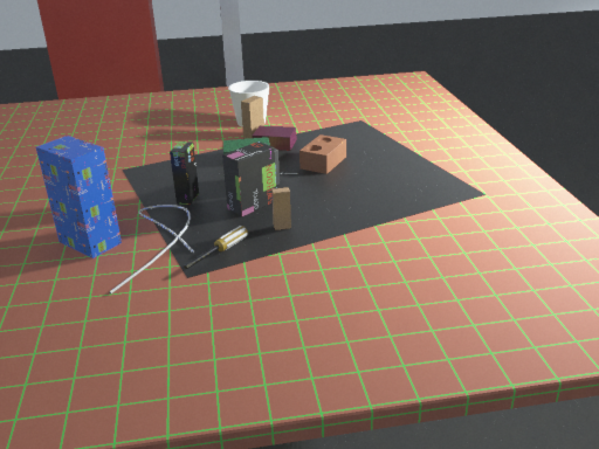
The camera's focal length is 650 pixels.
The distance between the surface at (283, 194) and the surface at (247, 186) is 7.9 cm.
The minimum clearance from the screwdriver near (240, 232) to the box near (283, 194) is 4.4 cm.
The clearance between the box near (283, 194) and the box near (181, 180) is 15.9 cm.
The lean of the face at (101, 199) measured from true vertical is 0°.
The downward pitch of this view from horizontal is 30°.
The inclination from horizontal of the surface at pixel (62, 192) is 90°.
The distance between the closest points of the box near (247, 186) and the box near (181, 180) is 6.5 cm.
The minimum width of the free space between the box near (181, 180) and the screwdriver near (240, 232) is 13.4 cm.
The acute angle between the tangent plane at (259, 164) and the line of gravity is 0°.
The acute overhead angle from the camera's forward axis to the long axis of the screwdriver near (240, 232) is 38°.
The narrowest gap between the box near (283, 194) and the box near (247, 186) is 5.8 cm.
